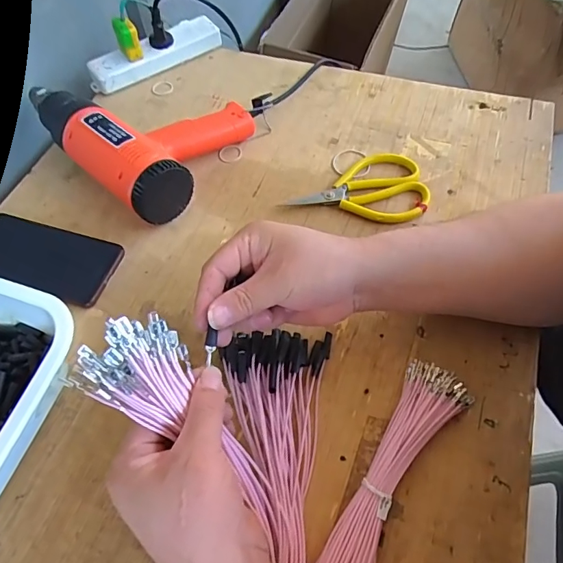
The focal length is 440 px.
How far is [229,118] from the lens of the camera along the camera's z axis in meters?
0.53

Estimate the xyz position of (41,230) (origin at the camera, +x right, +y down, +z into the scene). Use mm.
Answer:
(-265, -56, 490)

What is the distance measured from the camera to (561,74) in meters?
1.28

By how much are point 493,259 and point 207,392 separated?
25.7cm

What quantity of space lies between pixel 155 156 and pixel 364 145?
0.26 meters

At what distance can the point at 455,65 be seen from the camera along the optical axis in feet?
5.61

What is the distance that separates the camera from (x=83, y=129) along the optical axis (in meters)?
0.48

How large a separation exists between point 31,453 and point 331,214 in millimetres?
367

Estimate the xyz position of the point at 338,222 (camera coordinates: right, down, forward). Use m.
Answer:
(0.063, -0.065, 0.495)

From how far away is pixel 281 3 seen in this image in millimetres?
1290

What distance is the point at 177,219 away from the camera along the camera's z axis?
497 millimetres

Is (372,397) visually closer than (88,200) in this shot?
Yes

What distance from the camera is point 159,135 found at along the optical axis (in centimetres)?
49.8

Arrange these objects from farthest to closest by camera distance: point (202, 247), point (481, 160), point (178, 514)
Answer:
1. point (481, 160)
2. point (202, 247)
3. point (178, 514)

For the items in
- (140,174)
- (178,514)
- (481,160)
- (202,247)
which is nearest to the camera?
(178,514)

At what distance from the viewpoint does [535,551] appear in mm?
819

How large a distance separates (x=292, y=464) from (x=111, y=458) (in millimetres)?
152

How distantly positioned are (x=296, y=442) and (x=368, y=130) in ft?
1.29

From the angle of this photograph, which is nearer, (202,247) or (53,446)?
(53,446)

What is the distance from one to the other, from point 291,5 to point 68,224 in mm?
1204

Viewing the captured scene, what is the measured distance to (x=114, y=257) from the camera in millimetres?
472

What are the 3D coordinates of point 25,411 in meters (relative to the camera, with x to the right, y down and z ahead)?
(-0.201, 0.102, 0.350)

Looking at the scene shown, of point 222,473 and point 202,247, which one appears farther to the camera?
point 202,247
